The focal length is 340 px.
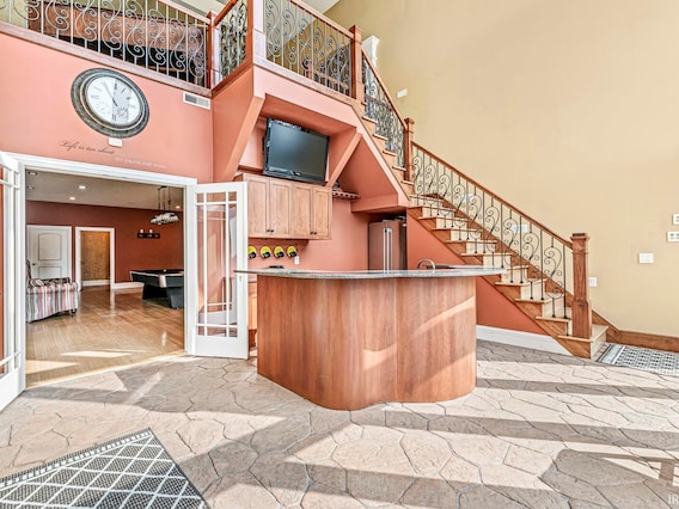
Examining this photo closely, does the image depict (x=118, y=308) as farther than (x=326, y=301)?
Yes

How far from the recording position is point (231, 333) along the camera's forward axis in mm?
4240

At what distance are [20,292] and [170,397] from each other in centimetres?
168

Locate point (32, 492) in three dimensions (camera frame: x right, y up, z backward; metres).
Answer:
(-1.62, -1.26, -1.72)

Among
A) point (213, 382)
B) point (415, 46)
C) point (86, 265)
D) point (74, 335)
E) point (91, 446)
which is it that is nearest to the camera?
point (91, 446)

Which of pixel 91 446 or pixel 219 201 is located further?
pixel 219 201

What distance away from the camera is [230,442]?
221 centimetres

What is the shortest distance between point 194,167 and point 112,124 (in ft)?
3.23

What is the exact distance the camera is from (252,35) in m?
3.86

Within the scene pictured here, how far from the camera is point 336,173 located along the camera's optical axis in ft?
18.1

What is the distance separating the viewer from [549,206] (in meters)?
5.37

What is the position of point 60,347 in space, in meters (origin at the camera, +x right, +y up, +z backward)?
(-3.75, -1.24, -4.39)

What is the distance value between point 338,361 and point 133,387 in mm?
2018

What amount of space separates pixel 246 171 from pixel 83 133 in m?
1.97

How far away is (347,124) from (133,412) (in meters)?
4.33

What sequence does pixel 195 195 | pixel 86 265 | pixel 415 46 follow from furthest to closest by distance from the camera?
pixel 86 265, pixel 415 46, pixel 195 195

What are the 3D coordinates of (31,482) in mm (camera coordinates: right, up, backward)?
(-1704, -1259, -1802)

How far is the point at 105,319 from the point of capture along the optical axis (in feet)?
20.3

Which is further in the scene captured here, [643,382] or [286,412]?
[643,382]

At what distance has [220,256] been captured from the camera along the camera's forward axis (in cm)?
435

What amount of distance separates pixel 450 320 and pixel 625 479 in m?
1.34

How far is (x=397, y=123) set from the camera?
6.33 m

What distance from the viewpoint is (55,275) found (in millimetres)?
9953
